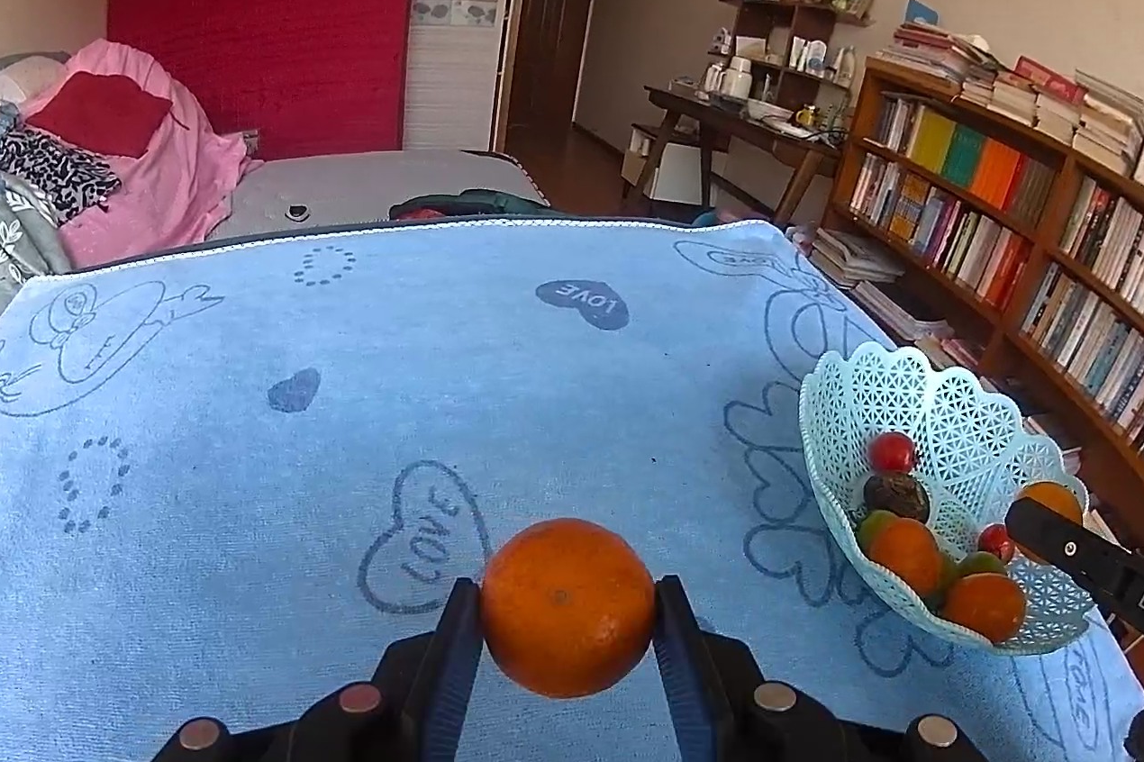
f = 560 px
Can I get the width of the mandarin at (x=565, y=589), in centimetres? 3.5 centimetres
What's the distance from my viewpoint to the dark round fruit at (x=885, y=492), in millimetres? 260 millimetres
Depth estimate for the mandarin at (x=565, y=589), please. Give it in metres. 0.106 metres
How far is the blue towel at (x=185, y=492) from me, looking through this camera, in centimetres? 22.0 centimetres
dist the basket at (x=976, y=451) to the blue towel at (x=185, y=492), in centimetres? 46.3 centimetres
